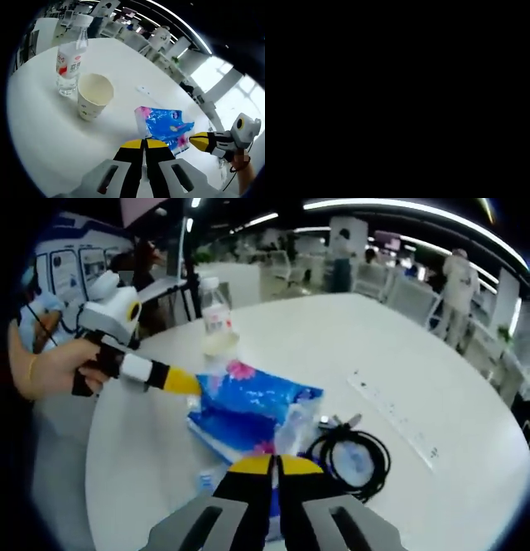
From the viewpoint of this photo, the spot at pixel [134, 61] is 540 mm away.
From the viewpoint of this photo, the spot at pixel [85, 87] is 138 mm away.
From the viewpoint of this photo, the spot at pixel [182, 44] is 4180 mm away.
